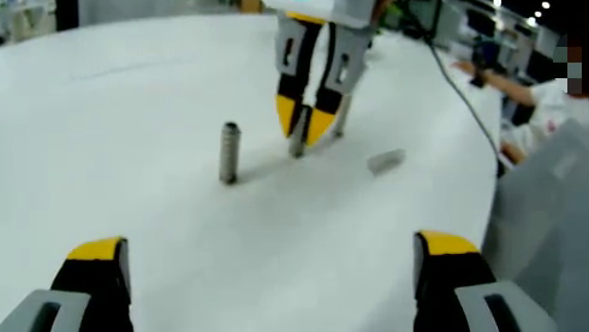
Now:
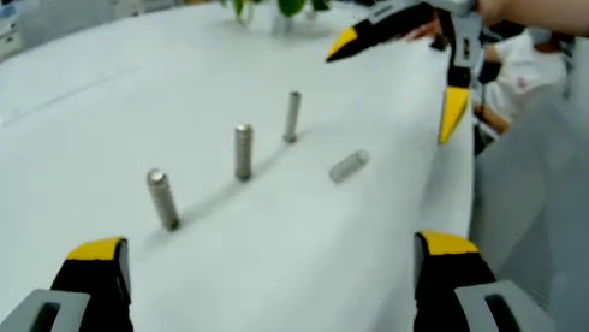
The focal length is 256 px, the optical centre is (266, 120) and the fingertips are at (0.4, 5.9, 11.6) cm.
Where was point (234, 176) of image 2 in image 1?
[286, 154]
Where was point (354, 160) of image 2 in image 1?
[392, 157]
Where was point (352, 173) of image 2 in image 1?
[389, 168]
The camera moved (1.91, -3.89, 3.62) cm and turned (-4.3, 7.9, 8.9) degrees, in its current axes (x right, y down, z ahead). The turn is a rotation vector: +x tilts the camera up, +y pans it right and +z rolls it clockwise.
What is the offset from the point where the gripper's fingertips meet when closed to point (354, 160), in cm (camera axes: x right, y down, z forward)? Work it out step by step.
Same point in image 1: (392, 157)
Lens distortion: significant, but it mostly cancels in the depth
Without the rotation = (392, 157) rotated by (4.3, -7.9, -8.9) degrees = (353, 120)
Parallax in y = 120 − 160 = -40 px
Pixels from centre = 120 − 120 = 0 px
Depth = (focal length × move down − pixels from centre × move ahead) ÷ parallax = (256 × (-3.89) − 0 × 3.62) ÷ (-40) = (-995.84 − 0) ÷ (-40) = -995.84 ÷ (-40) = 24.9 cm
Right of the camera ≈ 8.9 cm
Down from the camera ≈ 4.1 cm
From the fingertips = (right, down, depth) − fingertips = (8.9, 4.1, 24.9) − (0.4, 5.9, 11.6) = (8.5, -1.8, 13.3) cm
Between the fingers? no
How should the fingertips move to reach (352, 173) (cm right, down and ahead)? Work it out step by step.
Same point in image 1: (389, 168)
Lens distortion: significant, but it mostly cancels in the depth
Without the rotation = (389, 168) rotated by (4.3, -7.9, -8.9) degrees = (351, 131)
Parallax in y = 131 − 173 = -42 px
Pixels from centre = 131 − 120 = 11 px
Depth = (focal length × move down − pixels from centre × move ahead) ÷ parallax = (256 × (-3.89) − 11 × 3.62) ÷ (-42) = (-995.84 − 39.82) ÷ (-42) = -1035.66 ÷ (-42) = 24.7 cm
Right of the camera ≈ 8.8 cm
Down from the camera ≈ 5.5 cm
From the fingertips = (right, down, depth) − fingertips = (8.8, 5.5, 24.7) − (0.4, 5.9, 11.6) = (8.4, -0.4, 13.1) cm
Between the fingers? no
